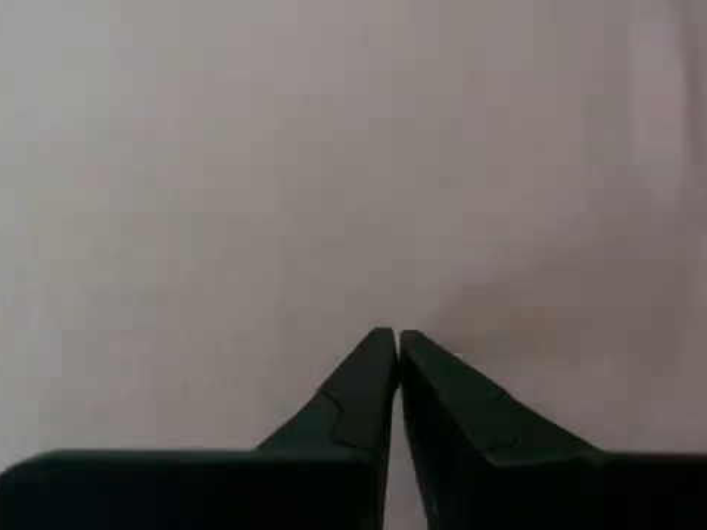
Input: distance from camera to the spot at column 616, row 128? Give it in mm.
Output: 141 millimeters
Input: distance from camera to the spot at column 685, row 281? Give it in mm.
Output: 126 millimeters
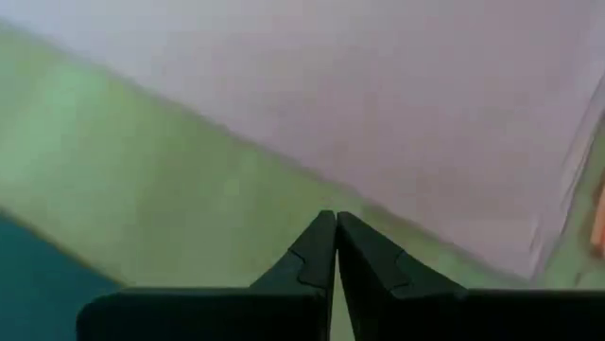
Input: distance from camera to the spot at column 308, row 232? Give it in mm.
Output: 86 millimeters
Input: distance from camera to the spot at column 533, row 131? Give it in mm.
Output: 131 millimeters
